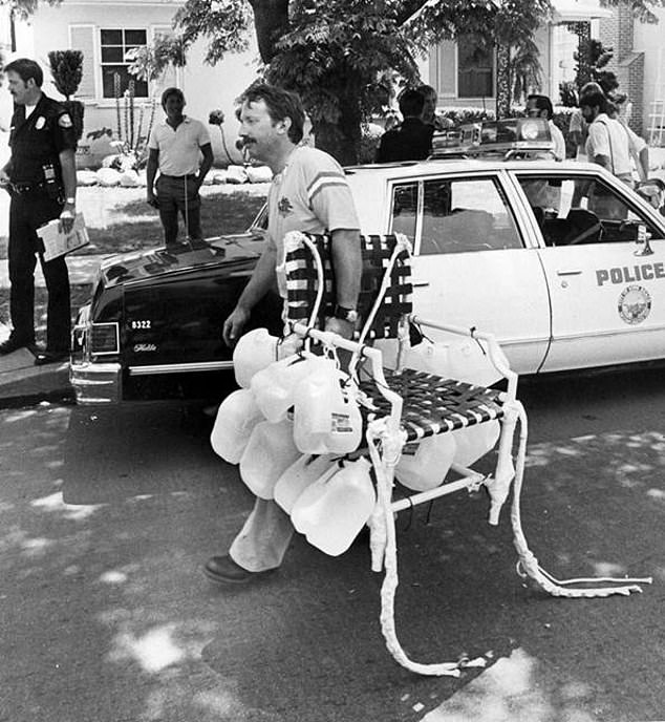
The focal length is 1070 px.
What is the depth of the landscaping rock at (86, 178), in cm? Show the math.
Edges: (76, 178), (98, 178)
Real span ≈ 34.3 cm
Span in pixels = 98 - 76 = 22 px
Depth = focal length * real span / span in pixels = 1070 * 34.3 / 22 = 1668.2 cm
